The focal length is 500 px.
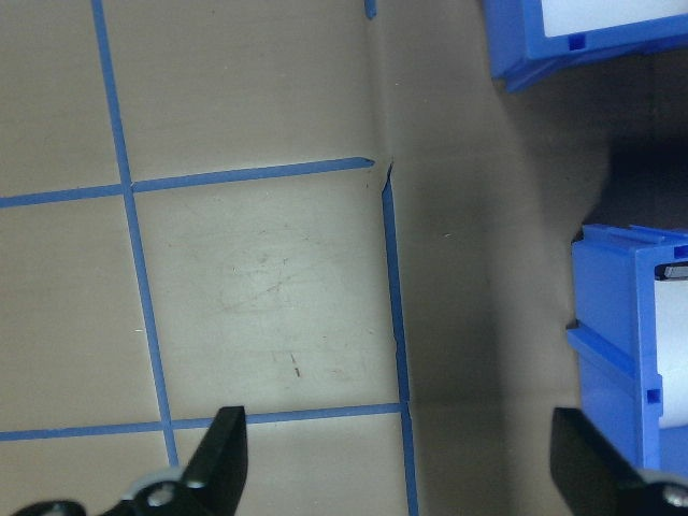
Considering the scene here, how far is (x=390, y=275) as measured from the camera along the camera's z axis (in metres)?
0.466

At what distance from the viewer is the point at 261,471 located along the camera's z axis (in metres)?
0.506

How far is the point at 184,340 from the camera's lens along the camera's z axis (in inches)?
19.18

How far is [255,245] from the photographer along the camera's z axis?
468 millimetres

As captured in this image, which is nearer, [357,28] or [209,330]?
[357,28]

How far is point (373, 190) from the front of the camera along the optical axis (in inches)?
17.87

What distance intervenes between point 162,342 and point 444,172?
31.5 centimetres

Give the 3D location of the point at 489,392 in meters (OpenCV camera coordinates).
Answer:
(0.136, 0.130, 0.479)

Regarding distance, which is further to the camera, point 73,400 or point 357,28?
point 73,400

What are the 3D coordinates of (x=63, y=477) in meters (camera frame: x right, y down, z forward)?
(-0.298, 0.230, 0.519)

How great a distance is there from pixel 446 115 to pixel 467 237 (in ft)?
0.361

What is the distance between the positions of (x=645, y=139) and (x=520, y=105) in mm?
113

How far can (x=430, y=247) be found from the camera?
459 mm

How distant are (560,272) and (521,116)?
0.145 meters

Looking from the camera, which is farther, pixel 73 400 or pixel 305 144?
pixel 73 400

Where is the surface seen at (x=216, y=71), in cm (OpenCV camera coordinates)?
(-11.8, -16.7, 44.4)

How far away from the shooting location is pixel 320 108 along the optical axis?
17.51 inches

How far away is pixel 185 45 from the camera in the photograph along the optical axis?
44.2cm

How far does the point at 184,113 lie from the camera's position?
0.452 meters

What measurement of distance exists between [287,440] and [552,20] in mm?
453

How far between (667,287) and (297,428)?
0.371 meters
